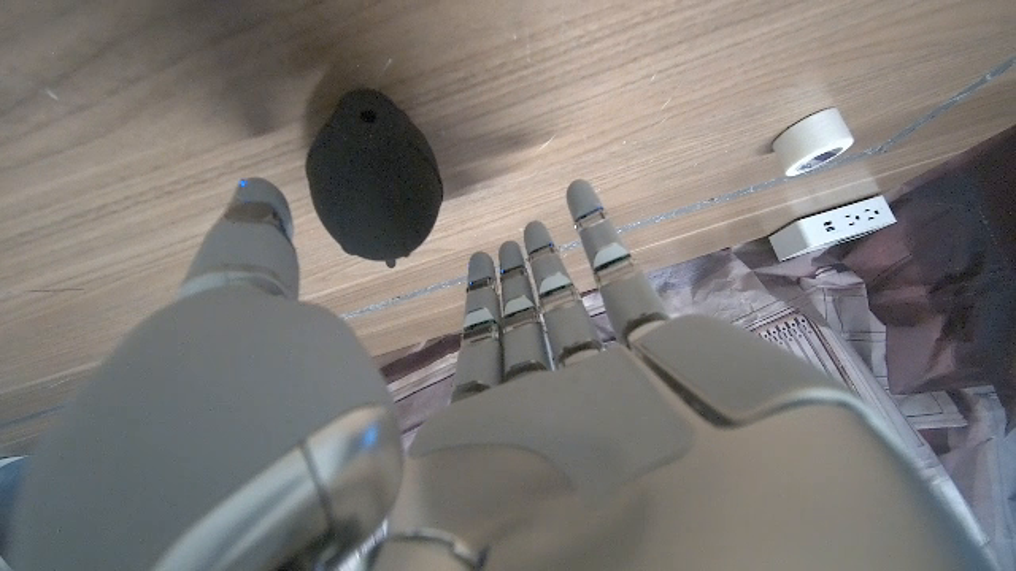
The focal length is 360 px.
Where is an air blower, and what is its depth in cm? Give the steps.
Location: (373, 176)
Edge pixels: (321, 221), (423, 135)
Span in pixels = √((423 - 321)² + (221 - 135)²) = 133 px
Real span ≈ 5.0 cm
Depth = focal length × real span / span in pixels = 360 × 5.0 / 133 = 13.5 cm
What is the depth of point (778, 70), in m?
0.196
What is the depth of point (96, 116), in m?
0.118
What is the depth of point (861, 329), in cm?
57.1
